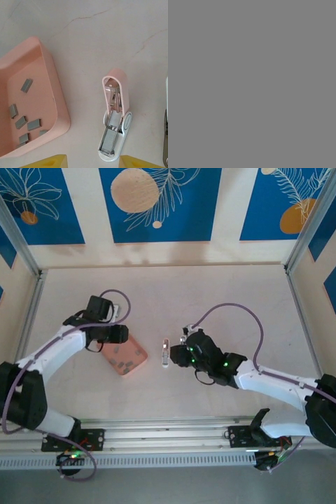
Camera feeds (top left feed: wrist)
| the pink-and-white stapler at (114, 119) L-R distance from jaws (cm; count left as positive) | -3 |
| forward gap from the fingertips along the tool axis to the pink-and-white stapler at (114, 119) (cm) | 11 |
